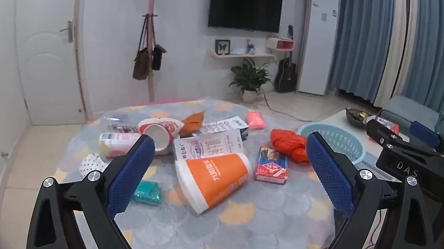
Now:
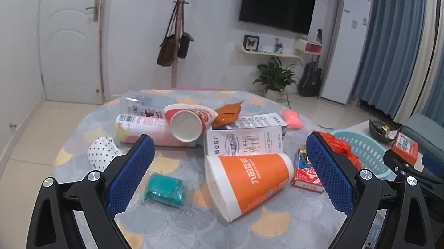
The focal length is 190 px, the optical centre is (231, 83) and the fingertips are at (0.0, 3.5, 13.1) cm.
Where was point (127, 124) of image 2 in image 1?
[109, 141]
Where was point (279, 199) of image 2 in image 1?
[243, 192]
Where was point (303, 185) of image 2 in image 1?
[264, 179]
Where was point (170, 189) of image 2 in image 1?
[149, 191]
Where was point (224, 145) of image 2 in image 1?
[190, 151]
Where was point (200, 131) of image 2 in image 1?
[168, 140]
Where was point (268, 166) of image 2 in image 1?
[227, 165]
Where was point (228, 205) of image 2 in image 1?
[196, 200]
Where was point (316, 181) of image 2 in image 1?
[276, 174]
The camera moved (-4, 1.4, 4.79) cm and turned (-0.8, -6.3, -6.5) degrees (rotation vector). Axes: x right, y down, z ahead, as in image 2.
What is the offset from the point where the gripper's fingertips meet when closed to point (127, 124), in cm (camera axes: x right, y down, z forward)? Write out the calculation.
Same point in image 1: (109, 141)
Lens distortion: too large to triangulate
Depth by eye ≈ 27.3 cm
Right of the camera ≈ -16.9 cm
Down from the camera ≈ 6.8 cm
Offset = (right, down, depth) - fingertips = (-16.9, 6.8, 27.3) - (0.0, 3.5, 13.1) = (-16.9, 3.3, 14.2) cm
Is that point where the fingertips would close? no
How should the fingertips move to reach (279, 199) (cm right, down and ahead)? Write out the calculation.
Same point in image 1: (243, 192)
Lens distortion: too large to triangulate
Depth by eye ≈ 23.5 cm
Right of the camera ≈ 7.1 cm
Down from the camera ≈ 17.1 cm
Offset = (right, down, depth) - fingertips = (7.1, 17.1, 23.5) - (0.0, 3.5, 13.1) = (7.1, 13.6, 10.4) cm
Is that point where the fingertips would close? no
